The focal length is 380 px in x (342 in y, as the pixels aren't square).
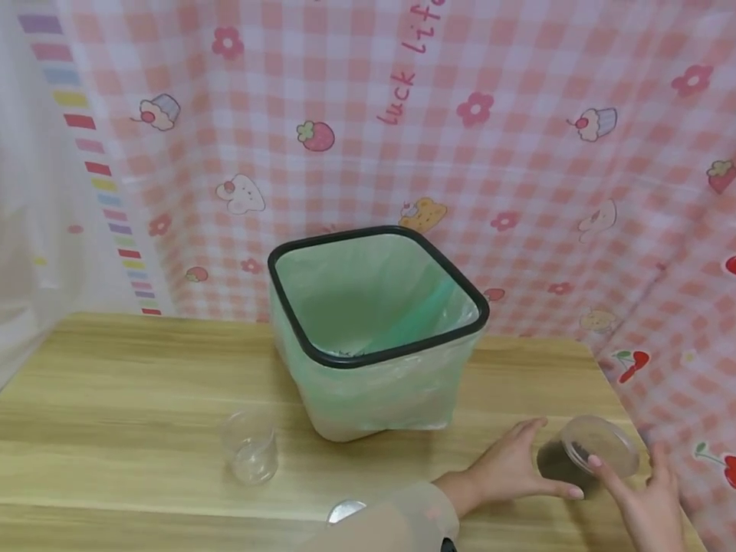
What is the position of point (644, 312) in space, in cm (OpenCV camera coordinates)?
(42.3, 6.2, 61.4)

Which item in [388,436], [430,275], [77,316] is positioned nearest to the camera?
[430,275]

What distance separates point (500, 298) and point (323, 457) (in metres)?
0.407

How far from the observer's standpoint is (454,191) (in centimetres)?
52.6

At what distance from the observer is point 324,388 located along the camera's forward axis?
40.1cm

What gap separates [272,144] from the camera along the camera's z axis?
470 millimetres

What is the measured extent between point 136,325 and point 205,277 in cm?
17.6

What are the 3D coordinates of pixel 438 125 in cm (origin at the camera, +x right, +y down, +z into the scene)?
(8.2, -19.6, 45.6)

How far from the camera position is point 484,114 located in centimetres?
44.8

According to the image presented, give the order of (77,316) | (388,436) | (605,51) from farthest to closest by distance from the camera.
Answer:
1. (77,316)
2. (388,436)
3. (605,51)

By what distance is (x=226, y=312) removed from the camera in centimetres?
71.2

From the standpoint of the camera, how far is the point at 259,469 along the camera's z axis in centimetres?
52.5

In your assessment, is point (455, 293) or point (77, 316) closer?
point (455, 293)

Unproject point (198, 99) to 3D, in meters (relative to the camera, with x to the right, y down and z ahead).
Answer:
(-0.190, -0.220, 0.420)

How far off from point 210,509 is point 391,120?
1.853 ft

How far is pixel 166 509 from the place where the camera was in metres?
0.455

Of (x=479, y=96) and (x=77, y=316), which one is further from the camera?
(x=77, y=316)

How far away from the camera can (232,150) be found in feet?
1.601

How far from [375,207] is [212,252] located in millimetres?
280

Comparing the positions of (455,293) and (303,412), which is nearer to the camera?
(455,293)

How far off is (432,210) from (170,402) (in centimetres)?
51.2

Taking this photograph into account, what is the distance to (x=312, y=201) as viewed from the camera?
530 mm

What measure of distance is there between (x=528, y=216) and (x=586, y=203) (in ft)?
0.231
